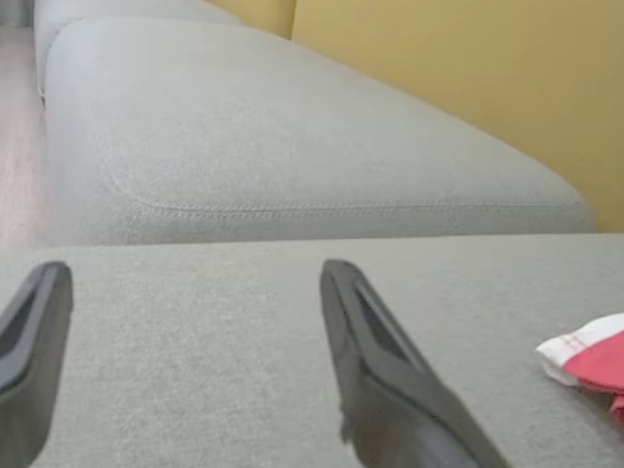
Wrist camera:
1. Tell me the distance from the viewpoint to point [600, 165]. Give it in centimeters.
Approx. 79 centimeters
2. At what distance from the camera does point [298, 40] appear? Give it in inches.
Approx. 62 inches
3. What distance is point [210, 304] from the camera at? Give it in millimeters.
Approx. 315 millimeters
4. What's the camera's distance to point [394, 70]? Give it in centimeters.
Approx. 118 centimeters
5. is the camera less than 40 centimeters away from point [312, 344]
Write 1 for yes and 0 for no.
1
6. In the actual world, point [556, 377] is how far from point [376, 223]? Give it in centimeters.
Approx. 32 centimeters
